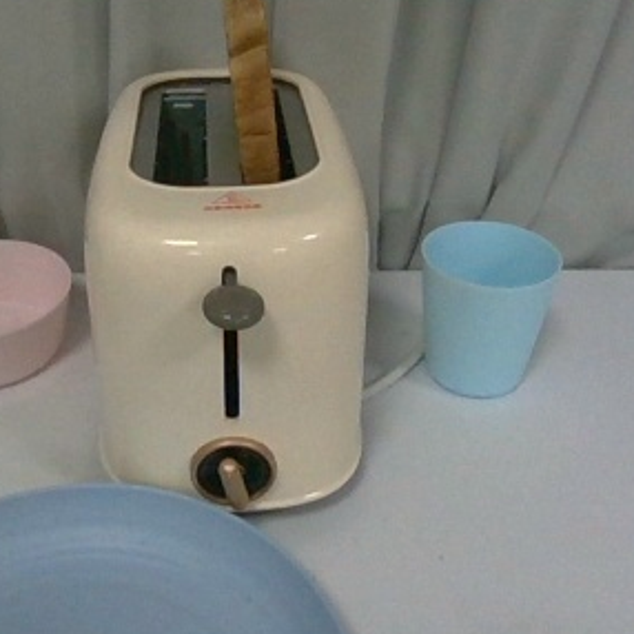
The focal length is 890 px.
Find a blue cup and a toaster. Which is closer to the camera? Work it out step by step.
Blue cup: pixel (491, 340), depth ≈ 47.8 cm
Toaster: pixel (229, 284), depth ≈ 35.0 cm
Compare the depths: 35.0 < 47.8
Closer: toaster
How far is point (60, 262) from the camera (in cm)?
56.9
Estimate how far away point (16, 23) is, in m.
0.503
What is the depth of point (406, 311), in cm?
58.4
